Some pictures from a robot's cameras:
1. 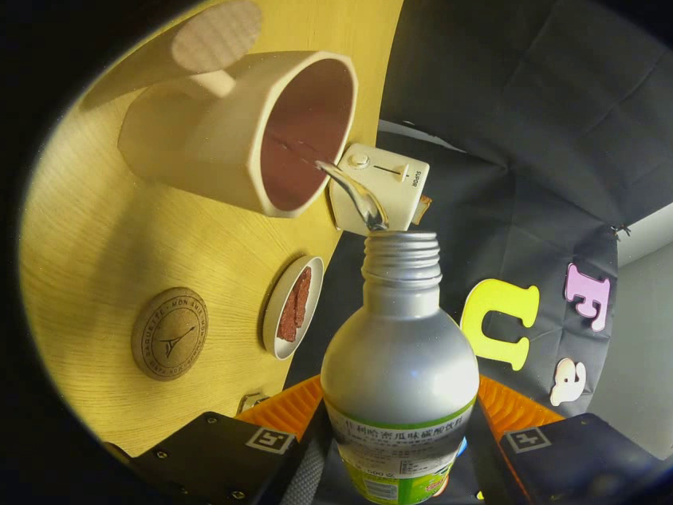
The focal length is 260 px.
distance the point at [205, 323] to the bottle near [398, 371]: 15.3 cm
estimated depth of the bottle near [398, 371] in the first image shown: 7.5 cm
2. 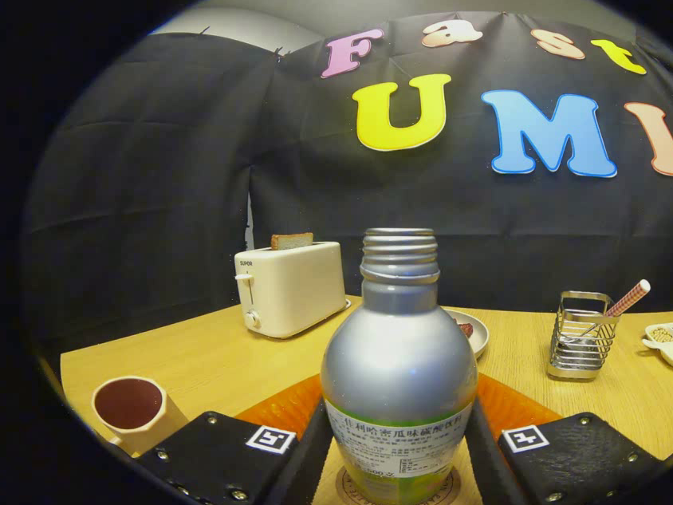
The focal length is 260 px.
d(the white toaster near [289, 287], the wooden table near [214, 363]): 19.1 cm
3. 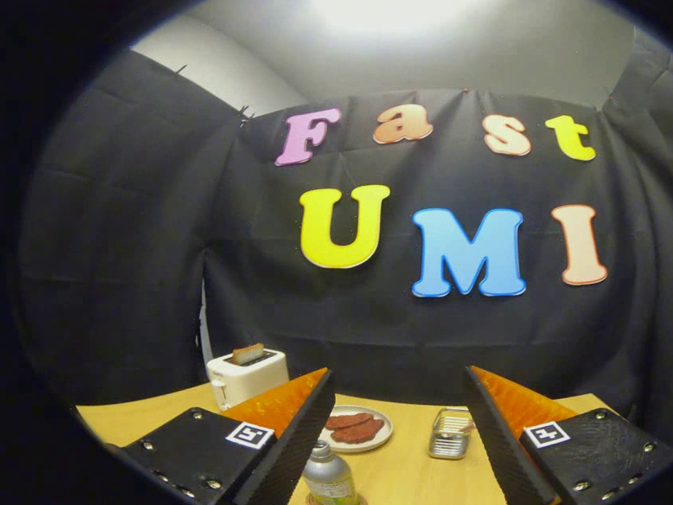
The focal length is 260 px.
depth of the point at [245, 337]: 89.1 cm
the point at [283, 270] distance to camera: 87.8 cm
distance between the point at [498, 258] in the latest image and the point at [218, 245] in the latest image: 104.8 cm
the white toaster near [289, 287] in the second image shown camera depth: 42.2 cm
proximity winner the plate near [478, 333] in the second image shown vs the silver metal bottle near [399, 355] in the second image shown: the silver metal bottle
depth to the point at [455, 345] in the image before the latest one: 8.1 cm
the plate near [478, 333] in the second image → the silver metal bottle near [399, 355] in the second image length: 32.5 cm
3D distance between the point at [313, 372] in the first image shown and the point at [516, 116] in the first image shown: 113.2 cm
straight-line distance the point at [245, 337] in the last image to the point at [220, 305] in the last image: 19.3 cm
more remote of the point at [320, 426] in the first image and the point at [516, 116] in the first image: the point at [516, 116] in the first image
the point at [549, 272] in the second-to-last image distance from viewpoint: 42.6 cm
